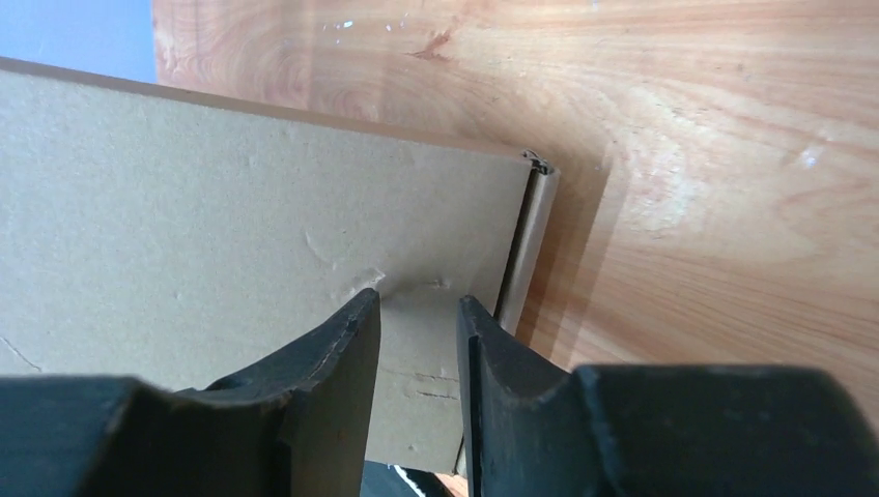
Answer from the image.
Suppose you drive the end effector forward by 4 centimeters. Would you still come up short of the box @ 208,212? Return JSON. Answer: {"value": false}
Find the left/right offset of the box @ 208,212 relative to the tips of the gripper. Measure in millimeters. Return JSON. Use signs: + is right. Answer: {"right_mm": -69}
